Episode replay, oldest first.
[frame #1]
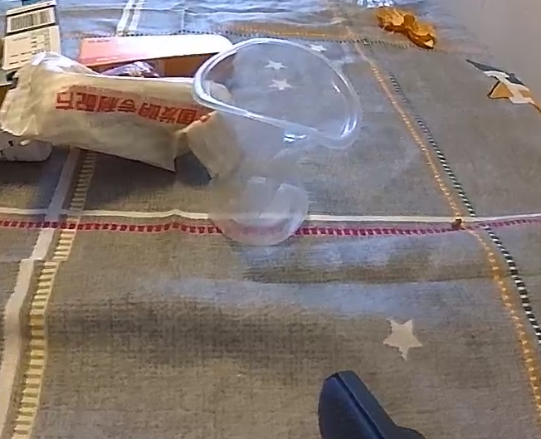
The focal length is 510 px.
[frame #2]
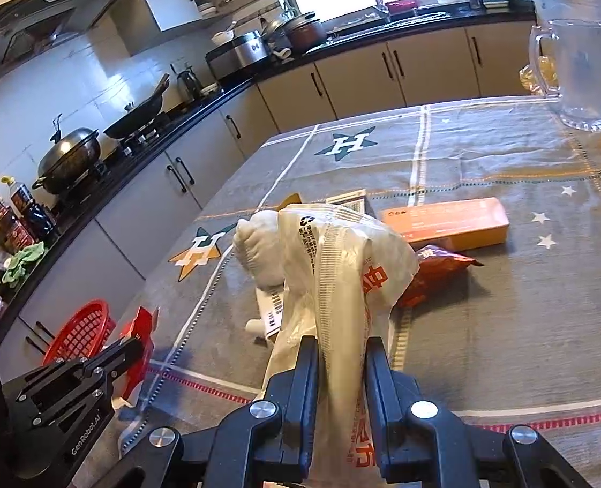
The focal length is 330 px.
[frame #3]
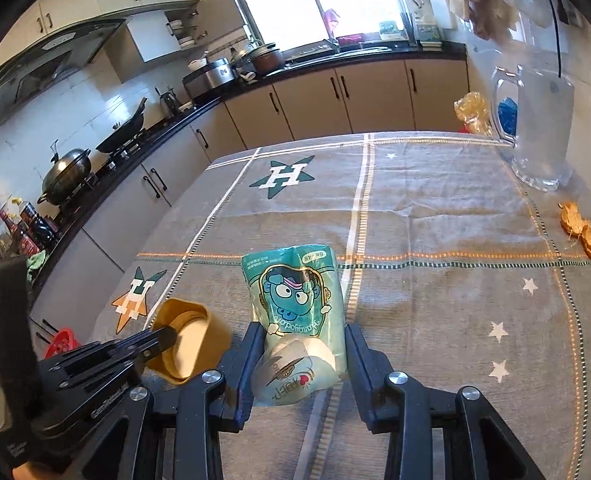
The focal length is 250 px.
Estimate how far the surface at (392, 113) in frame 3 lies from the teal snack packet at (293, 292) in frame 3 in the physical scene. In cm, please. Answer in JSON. {"estimate_cm": 137.4}
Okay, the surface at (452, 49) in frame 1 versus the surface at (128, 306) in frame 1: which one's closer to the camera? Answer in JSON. {"estimate": "surface at (128, 306) in frame 1"}
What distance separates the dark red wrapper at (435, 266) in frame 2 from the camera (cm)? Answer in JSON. {"estimate_cm": 21.0}
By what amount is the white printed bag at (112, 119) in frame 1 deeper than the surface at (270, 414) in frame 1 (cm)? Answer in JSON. {"estimate_cm": 6.1}
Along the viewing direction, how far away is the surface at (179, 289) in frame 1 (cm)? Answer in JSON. {"estimate_cm": 18.8}
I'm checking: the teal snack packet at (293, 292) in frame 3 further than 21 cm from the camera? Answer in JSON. {"estimate": false}
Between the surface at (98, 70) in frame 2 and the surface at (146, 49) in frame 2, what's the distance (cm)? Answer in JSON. {"estimate_cm": 34.4}
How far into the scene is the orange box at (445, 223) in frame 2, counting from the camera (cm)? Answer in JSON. {"estimate_cm": 24.5}
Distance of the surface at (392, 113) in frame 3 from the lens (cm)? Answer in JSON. {"estimate_cm": 116.0}
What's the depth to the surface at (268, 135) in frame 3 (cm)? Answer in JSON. {"estimate_cm": 151.2}
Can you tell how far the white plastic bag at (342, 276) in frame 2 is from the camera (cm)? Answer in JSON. {"estimate_cm": 11.1}
